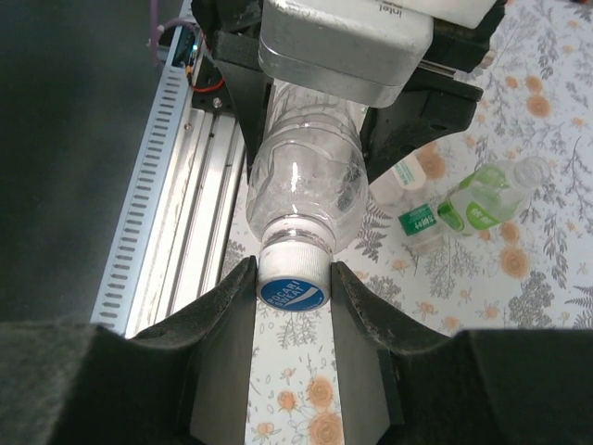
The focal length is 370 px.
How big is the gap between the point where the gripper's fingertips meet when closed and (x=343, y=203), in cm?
3.8

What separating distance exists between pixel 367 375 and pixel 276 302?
2.99 inches

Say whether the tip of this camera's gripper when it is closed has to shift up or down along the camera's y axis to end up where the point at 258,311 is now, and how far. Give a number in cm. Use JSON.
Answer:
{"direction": "down", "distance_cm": 8.8}

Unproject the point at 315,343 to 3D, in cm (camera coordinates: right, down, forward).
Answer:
(2.0, 14.4, 42.9)

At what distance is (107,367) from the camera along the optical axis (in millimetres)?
39

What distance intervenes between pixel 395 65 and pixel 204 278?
385 mm

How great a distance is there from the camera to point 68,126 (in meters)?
0.465

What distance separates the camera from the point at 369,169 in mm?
209

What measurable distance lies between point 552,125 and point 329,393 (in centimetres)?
51.8

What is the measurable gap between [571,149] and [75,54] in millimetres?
734

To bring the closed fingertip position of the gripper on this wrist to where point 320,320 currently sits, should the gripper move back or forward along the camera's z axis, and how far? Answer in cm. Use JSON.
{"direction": "forward", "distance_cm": 28.7}

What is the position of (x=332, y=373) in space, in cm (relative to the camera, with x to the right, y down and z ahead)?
(3.9, 17.6, 42.2)

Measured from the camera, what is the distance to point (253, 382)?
0.409m

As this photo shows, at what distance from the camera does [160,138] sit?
47.6cm

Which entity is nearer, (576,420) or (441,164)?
(576,420)

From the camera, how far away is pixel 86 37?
1.654 feet

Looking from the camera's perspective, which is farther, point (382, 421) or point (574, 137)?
point (574, 137)

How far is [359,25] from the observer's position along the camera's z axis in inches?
3.27

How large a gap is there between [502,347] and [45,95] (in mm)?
590

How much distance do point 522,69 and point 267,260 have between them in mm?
635

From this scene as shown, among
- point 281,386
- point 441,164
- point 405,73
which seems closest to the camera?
point 405,73

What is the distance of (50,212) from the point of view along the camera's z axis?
43.3cm

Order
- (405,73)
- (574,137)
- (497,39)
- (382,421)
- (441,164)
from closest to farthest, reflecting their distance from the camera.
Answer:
1. (382,421)
2. (405,73)
3. (441,164)
4. (574,137)
5. (497,39)

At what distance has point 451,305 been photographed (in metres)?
0.461

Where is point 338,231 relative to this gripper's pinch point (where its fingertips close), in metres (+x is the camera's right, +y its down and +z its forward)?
(0.020, -0.014, 0.018)

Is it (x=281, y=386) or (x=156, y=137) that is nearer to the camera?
(x=281, y=386)

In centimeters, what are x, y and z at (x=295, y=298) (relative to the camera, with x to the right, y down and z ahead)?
(-0.1, 3.0, 14.1)
